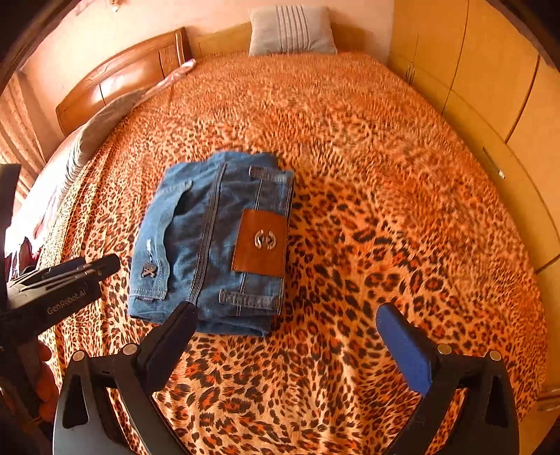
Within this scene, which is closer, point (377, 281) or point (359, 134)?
point (377, 281)

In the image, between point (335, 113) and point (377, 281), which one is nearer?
point (377, 281)

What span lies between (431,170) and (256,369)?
1.474 feet

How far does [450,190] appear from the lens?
31.6 centimetres

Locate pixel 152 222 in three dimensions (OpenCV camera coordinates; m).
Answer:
(-0.168, -0.021, 0.236)

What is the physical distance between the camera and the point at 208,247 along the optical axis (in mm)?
215

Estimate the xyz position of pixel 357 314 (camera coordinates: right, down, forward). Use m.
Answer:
(0.082, 0.084, 0.220)

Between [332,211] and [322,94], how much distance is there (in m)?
0.446

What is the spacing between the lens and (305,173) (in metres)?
0.340

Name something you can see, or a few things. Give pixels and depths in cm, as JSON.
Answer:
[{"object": "bedspread", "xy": [385, 209], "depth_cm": 29.4}, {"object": "jeans", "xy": [196, 238], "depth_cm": 21.9}]

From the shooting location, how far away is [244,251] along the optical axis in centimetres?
21.7

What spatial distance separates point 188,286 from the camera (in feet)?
0.636

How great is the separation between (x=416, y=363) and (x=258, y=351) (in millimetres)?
174

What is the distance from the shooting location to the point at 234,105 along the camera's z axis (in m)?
0.510

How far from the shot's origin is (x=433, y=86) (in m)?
0.715

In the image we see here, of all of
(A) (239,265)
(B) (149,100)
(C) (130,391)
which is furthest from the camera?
(B) (149,100)

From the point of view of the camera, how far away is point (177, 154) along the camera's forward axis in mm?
401

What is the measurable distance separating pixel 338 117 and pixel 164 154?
0.415 m
